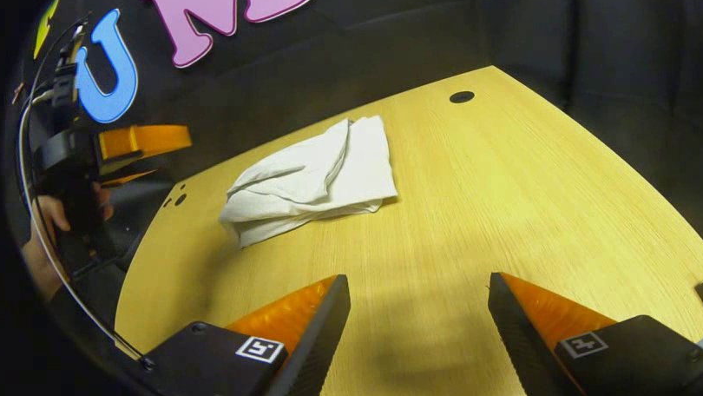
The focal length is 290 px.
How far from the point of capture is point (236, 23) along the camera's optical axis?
47.7cm

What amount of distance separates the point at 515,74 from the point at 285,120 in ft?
2.102

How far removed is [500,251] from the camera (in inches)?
10.35

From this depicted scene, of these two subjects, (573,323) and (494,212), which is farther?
(494,212)

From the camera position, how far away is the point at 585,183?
0.252 m

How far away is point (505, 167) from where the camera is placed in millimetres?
341

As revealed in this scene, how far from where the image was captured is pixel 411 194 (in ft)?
1.289

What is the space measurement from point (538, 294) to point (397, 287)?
205 millimetres

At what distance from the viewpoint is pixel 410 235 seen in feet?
1.118

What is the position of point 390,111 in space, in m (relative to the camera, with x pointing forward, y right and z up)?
(0.606, 0.087, 0.225)

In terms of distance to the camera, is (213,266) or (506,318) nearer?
(506,318)

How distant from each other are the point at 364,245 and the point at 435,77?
1.728ft

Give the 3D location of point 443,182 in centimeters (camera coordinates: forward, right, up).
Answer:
(37.8, 13.1, 2.3)

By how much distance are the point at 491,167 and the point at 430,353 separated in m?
0.288

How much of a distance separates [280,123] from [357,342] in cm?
62.8

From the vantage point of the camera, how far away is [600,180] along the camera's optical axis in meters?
0.240

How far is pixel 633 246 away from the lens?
0.554 ft

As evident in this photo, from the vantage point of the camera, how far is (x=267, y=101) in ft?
2.149

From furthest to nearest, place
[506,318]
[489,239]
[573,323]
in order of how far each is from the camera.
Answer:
[489,239], [506,318], [573,323]

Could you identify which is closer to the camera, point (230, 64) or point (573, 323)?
point (573, 323)

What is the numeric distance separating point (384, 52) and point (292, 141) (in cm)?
34.4

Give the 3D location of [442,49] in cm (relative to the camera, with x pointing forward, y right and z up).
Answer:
(56.0, 20.9, 40.9)

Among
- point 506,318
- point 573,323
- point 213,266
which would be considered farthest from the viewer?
point 213,266
